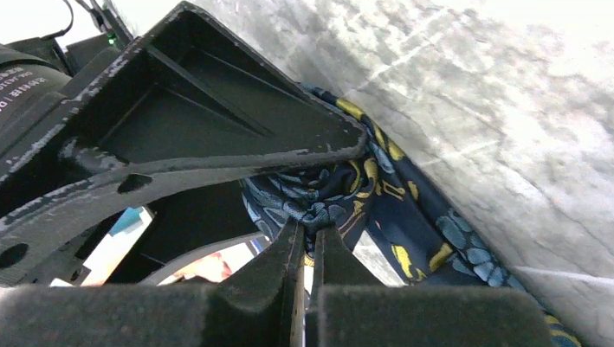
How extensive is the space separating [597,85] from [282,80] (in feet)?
0.310

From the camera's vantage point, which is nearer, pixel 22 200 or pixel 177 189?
pixel 22 200

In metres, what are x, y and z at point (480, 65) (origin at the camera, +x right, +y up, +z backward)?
(0.044, 0.027, -0.092)

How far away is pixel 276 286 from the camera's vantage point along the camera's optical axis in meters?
0.076

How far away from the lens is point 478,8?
0.279ft

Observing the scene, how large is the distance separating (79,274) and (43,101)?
92mm

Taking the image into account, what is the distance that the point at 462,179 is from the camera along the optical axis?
0.117 meters

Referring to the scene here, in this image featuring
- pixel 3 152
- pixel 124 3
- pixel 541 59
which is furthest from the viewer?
pixel 124 3

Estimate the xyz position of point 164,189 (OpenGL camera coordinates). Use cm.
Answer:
(-4.5, -0.5, -12.1)

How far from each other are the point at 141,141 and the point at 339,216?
71 millimetres

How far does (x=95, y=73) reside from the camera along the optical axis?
13.1 cm

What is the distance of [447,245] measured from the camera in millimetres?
129

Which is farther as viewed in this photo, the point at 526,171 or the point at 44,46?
the point at 44,46

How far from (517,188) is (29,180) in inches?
5.19

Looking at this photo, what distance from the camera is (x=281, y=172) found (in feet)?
0.472

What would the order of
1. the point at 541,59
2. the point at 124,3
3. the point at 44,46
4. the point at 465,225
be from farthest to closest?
the point at 44,46 → the point at 124,3 → the point at 465,225 → the point at 541,59

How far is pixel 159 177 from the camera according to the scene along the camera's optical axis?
0.371ft

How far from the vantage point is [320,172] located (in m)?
0.143

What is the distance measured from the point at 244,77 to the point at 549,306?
127 millimetres

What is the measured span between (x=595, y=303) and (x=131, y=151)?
142 millimetres

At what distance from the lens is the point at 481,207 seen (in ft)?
0.378

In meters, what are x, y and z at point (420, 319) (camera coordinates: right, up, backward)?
(0.010, -0.012, -0.031)
